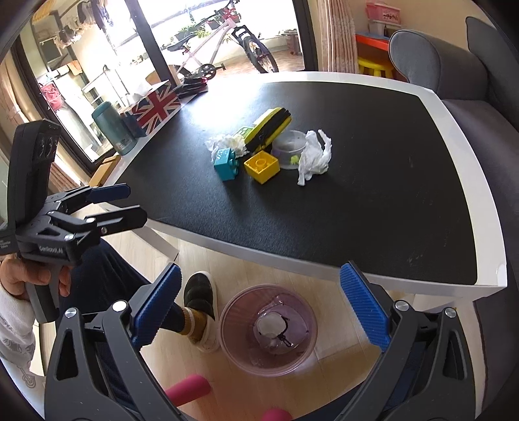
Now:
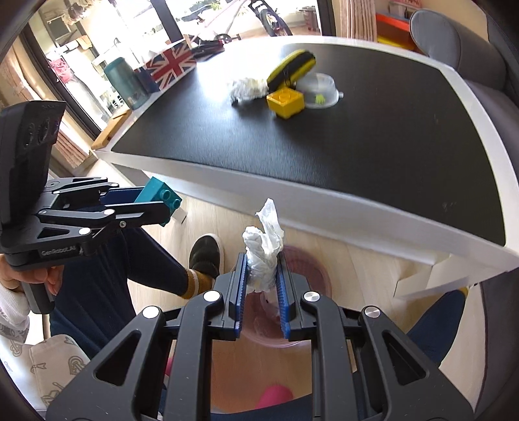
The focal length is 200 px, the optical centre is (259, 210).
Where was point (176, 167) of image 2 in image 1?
[166, 228]
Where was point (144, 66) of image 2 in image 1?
[130, 112]
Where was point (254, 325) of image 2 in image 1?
[249, 356]
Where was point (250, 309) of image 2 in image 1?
[245, 340]
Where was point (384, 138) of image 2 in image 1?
[355, 198]
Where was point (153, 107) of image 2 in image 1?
[141, 154]
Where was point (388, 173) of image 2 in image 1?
[356, 237]
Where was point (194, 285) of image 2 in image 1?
[190, 323]
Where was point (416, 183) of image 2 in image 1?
[384, 242]
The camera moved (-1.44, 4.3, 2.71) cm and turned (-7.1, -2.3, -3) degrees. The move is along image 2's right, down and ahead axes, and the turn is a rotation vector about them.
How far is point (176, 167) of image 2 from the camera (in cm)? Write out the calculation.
Same point in image 1: (166, 228)
Lens distortion: too large to triangulate
Depth by eye ≈ 24.1 cm
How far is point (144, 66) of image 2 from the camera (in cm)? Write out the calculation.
Same point in image 1: (130, 112)
Lens distortion: too large to triangulate
Depth by eye ≈ 34.2 cm
